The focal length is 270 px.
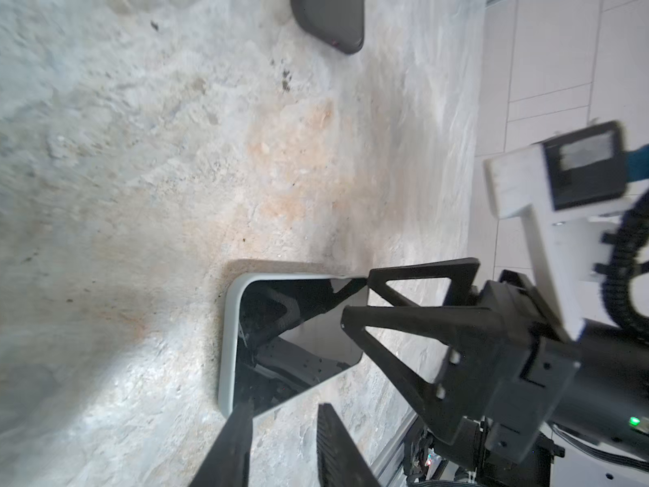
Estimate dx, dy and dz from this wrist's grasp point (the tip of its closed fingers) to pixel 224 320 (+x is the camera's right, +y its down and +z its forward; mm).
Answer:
(-38, -19, 44)

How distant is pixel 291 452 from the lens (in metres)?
0.184

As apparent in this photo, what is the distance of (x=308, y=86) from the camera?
183mm

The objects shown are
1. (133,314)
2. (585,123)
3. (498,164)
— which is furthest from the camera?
(585,123)

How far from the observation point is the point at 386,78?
0.278 metres

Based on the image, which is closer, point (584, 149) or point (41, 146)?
point (41, 146)

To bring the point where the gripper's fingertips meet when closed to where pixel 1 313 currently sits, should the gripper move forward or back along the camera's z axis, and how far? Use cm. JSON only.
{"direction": "back", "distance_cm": 2.2}

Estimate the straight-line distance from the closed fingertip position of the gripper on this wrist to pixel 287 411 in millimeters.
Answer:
103

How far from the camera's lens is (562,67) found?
0.632 m

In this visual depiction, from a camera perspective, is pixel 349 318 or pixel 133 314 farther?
pixel 349 318

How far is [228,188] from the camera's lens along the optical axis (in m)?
0.134

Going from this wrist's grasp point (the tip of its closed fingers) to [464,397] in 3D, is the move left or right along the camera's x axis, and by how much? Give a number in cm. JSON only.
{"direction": "right", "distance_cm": 8.1}

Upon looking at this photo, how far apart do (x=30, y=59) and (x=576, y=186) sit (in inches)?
8.30

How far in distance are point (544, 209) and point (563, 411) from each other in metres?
0.095

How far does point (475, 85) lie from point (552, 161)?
566 millimetres

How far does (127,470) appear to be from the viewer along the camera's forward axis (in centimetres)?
9.6

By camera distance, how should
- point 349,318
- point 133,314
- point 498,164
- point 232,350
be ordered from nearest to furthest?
1. point 133,314
2. point 232,350
3. point 498,164
4. point 349,318

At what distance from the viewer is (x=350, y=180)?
232 mm

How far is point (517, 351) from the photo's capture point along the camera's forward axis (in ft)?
0.414

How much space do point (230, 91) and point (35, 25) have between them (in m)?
0.072

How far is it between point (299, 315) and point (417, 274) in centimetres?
10.6

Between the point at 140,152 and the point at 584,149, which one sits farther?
the point at 584,149

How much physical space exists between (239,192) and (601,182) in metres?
0.161

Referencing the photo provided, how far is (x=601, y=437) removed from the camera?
0.486 feet

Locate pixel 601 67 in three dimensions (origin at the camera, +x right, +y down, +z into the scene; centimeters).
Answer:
(50.0, -30.0, 60.4)

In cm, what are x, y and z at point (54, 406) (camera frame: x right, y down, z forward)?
(-9.2, 5.2, 7.8)

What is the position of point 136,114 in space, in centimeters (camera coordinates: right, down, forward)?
(-7.3, -4.7, 9.8)
